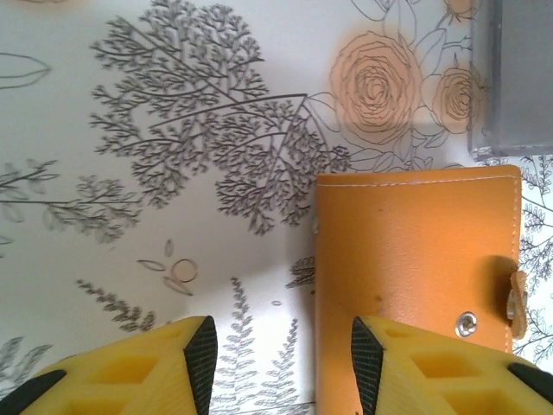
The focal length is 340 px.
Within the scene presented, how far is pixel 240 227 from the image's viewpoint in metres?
0.11

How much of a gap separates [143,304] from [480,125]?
148 millimetres

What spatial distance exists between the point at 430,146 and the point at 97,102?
0.12 meters

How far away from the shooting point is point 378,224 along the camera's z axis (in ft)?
0.33

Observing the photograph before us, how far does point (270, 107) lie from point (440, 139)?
74 millimetres

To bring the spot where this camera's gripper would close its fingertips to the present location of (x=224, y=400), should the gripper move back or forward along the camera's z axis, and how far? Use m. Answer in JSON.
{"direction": "forward", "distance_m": 0.018}

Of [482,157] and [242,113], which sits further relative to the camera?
[482,157]

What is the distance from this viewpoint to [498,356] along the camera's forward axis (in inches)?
2.56

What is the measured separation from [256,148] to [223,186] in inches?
0.62

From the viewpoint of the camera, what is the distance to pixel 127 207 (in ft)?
0.31

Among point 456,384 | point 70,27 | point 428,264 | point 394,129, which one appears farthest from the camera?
point 394,129

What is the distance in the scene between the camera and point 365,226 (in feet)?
0.33

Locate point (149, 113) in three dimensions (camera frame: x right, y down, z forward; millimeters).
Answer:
(-36, -26, 93)

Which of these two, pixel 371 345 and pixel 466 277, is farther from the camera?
pixel 466 277

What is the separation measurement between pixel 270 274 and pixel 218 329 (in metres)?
0.02

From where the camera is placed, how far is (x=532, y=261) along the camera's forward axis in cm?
16.9

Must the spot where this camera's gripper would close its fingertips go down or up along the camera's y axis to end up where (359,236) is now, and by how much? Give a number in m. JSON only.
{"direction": "up", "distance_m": 0.026}

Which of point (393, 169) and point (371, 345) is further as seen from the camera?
point (393, 169)

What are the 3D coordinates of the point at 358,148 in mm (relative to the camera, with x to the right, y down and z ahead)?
(28, -21, 121)

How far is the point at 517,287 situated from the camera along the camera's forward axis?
112mm

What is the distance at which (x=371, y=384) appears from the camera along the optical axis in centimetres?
7.9

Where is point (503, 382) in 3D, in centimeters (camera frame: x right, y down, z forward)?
(3.8, 3.0, 5.7)

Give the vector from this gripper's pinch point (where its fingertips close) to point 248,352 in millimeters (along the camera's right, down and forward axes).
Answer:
(-12, 14, 20)

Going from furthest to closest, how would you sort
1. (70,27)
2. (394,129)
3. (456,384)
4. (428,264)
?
(394,129)
(428,264)
(70,27)
(456,384)

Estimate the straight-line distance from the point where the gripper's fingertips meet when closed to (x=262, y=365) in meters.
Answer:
0.03

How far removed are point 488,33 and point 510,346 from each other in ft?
0.40

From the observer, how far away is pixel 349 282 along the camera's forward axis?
103 millimetres
